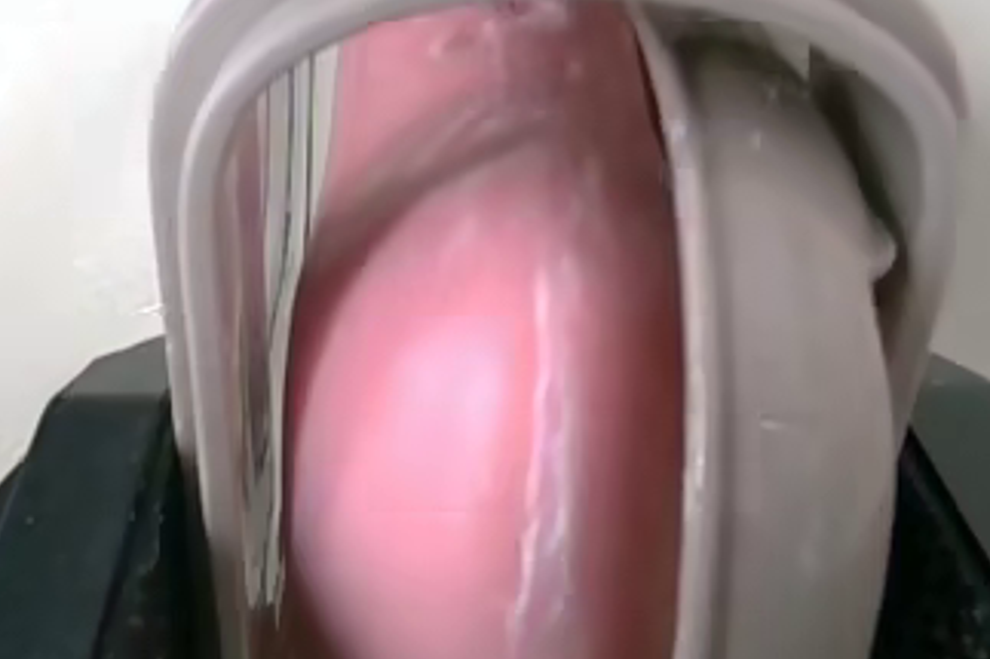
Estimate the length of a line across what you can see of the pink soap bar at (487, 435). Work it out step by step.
Physical span ≈ 2.0 cm
Opposite edges: (290, 430), (679, 441)
Span in pixels = √((679 − 290)² + (441 − 430)²) = 389 px
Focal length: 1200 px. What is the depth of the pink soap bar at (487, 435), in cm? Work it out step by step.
Depth = focal length × physical span ÷ span in pixels = 1200 × 2.0 ÷ 389 = 6.2 cm
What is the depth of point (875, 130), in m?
0.07
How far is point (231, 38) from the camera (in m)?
0.06
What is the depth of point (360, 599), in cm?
6.1
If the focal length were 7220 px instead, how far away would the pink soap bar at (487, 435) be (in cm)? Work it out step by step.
Depth = focal length × physical span ÷ span in pixels = 7220 × 2.0 ÷ 389 = 37.1 cm
